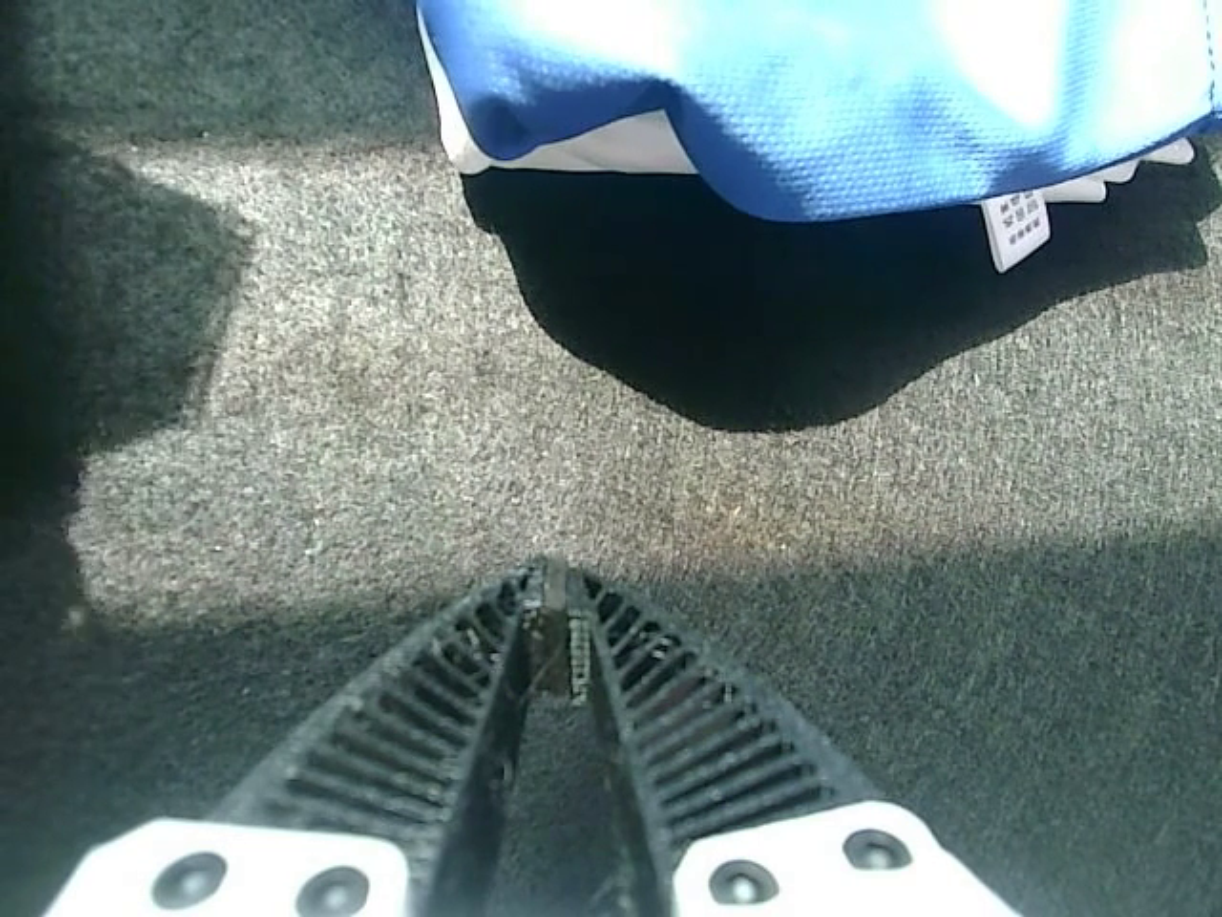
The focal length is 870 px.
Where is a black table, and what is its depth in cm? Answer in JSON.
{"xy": [289, 344], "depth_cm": 16.1}
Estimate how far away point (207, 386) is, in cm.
15.7
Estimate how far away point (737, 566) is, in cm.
16.9
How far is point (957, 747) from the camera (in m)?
0.169
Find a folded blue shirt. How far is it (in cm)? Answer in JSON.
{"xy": [802, 98], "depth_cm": 13.4}
